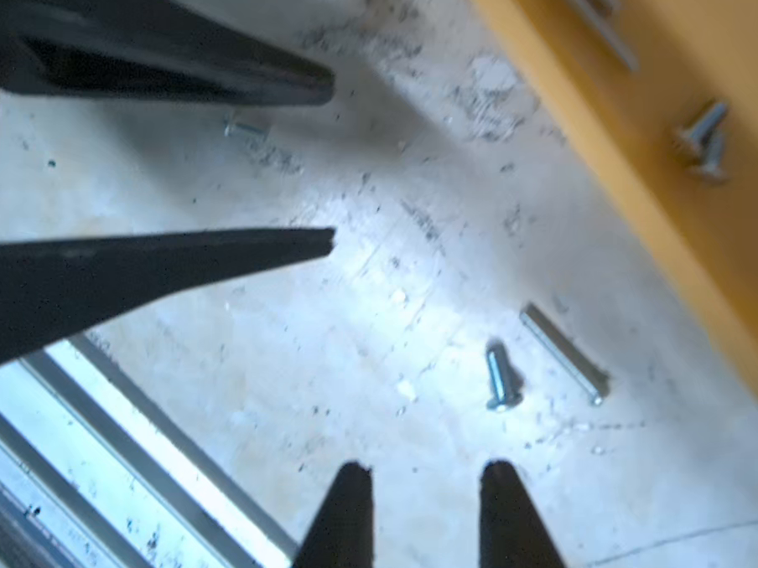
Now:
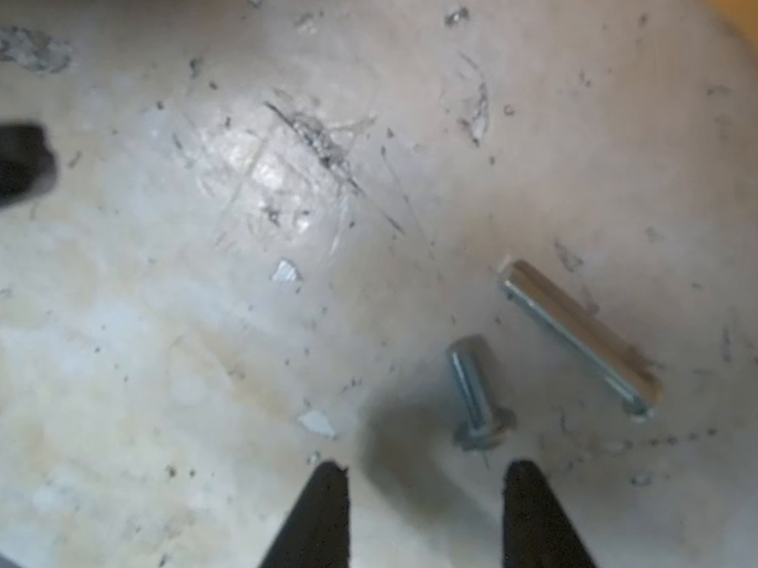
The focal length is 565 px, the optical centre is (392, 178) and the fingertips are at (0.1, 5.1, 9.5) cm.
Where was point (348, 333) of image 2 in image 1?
[429, 335]
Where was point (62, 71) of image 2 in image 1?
[295, 173]
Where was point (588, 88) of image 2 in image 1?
[576, 211]
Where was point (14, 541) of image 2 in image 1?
[214, 444]
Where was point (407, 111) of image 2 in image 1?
[476, 213]
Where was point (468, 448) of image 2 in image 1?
[494, 415]
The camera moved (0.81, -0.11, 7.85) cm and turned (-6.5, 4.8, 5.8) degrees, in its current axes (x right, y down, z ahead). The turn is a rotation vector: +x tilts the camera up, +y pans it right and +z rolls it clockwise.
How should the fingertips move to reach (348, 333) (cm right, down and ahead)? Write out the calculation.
In image 1: (429, 335)
Lens distortion: small, but non-square pixels can throw off triangulation
Estimated depth ≈ 10.0 cm
Right of the camera ≈ -0.8 cm
Down from the camera ≈ 2.5 cm
Offset = (right, down, depth) − fingertips = (-0.8, 2.5, 10.0) − (0.1, 5.1, 9.5) = (-0.9, -2.6, 0.5) cm
Between the fingers? no
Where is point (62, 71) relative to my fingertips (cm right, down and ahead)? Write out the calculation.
In image 1: (295, 173)
Lens distortion: small
Corrected for the turn = (295, 173) rotated by (6.5, -4.8, -5.8) degrees = (241, 121)
Shift in x = 241 − 62 = 179 px
Pixels from centre = 241 − 392 = -151 px
Depth = (focal length × move right − pixels from centre × move ahead) ÷ shift = (565 × 0.81 − (-151) × 7.85) ÷ 179 = (457.65 − (-1185.35)) ÷ 179 = 1643 ÷ 179 = 9.2 cm
Right of the camera = (x − centre x) × depth ÷ focal length = (62 − 392) × 9.2 ÷ 565 = -5.4 cm
Down from the camera = (y − centre y) × depth ÷ focal length = (71 − 178) × 9.2 ÷ 565 = -1.7 cm
Offset = (right, down, depth) − fingertips = (-5.4, -1.7, 9.2) − (0.1, 5.1, 9.5) = (-5.5, -6.8, -0.3) cm
Between the fingers? no
